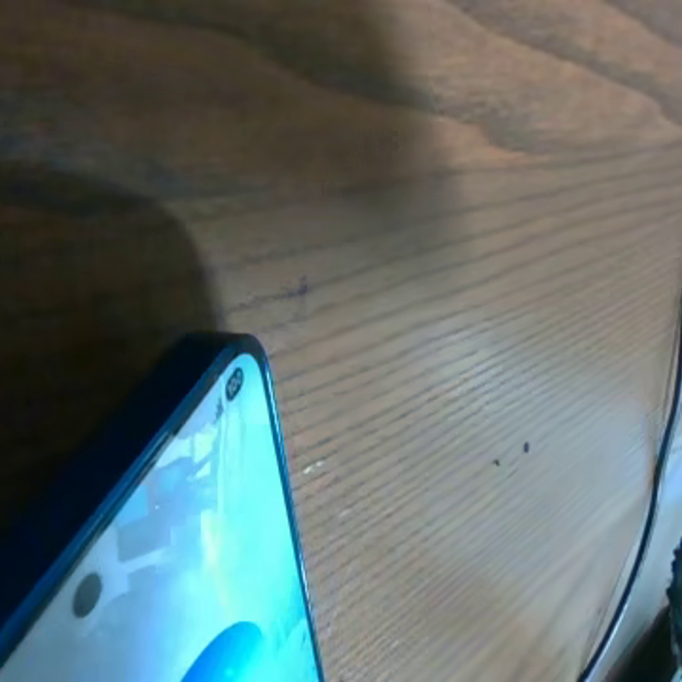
Measured against the claw, the phone lies left.
Relative to the camera, the phone sits at a depth of 6.9 cm.
